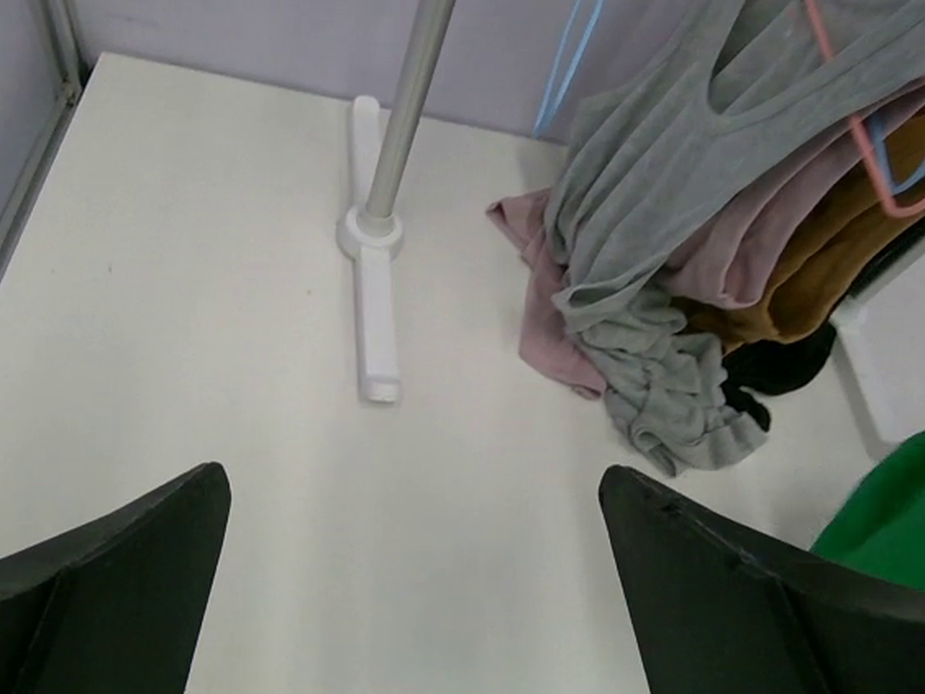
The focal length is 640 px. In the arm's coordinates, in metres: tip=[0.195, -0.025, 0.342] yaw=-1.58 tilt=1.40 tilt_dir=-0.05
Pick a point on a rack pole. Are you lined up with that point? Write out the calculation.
Rack pole: pixel (407, 99)
Spot straight below the gripper: (314, 670)
Error right in the picture ≈ 0.021 m
Error up in the picture ≈ 0.378 m
Picture right, in the arm's axes = (cos(yaw), sin(yaw)) = (cos(-1.58), sin(-1.58)) = (-0.009, -1.000)
Picture up, in the arm's axes = (-sin(yaw), cos(yaw)) = (1.000, -0.009)
Move = error right × picture right + error up × picture up = 0.021 × (-0.009, -1.000) + 0.378 × (1.000, -0.009) = (0.378, -0.024) m
New position = tip + move = (0.195, -0.025) + (0.378, -0.024) = (0.573, -0.049) m
Length of the move = √(0.378² + (-0.024)²) = 0.379 m
Lined up (within 0.02 m)? 0.379 ≥ 0.02, so no
